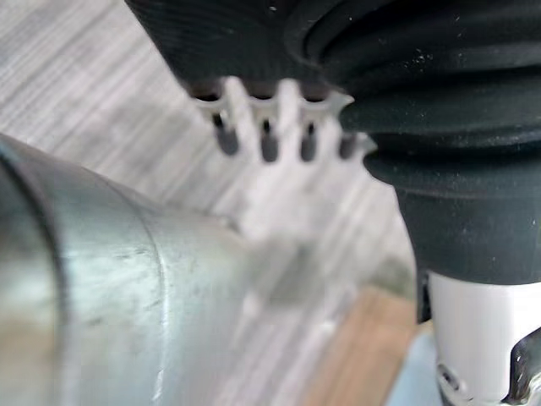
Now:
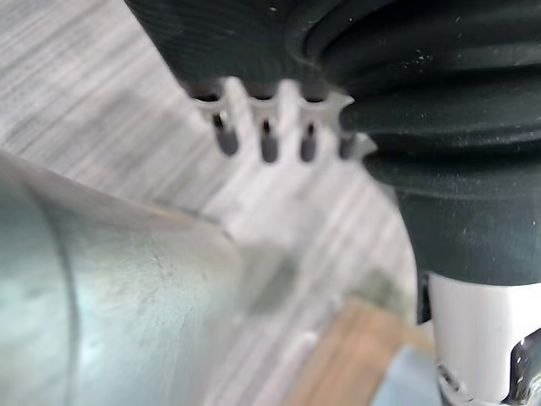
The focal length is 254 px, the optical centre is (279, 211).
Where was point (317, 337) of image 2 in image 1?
[335, 326]
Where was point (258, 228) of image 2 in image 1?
[268, 223]
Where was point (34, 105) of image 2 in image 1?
[47, 121]
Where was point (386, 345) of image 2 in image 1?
[404, 331]
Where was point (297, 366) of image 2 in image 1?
[317, 356]
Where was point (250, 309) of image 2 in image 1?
[267, 302]
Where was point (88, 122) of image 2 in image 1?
[98, 133]
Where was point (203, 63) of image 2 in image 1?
on the gripper
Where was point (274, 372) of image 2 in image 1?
[294, 362]
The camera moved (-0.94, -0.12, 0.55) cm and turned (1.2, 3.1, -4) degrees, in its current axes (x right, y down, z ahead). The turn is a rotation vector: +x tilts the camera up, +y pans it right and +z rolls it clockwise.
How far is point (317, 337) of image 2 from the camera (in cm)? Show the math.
Match in image 1: (335, 326)
Lens distortion: small
Without the rotation = (335, 326) rotated by (-1.2, -3.1, 4) degrees = (313, 334)
Parallax in x = 313 - 317 = -4 px, too small to triangulate
Depth by eye ≈ 59.1 cm
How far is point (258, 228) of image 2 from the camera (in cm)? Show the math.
Match in image 1: (268, 223)
Lens distortion: small
Without the rotation = (268, 223) rotated by (-1.2, -3.1, 4) degrees = (253, 227)
Parallax in x = 253 - 258 = -5 px, too small to triangulate
Depth by eye ≈ 52.7 cm
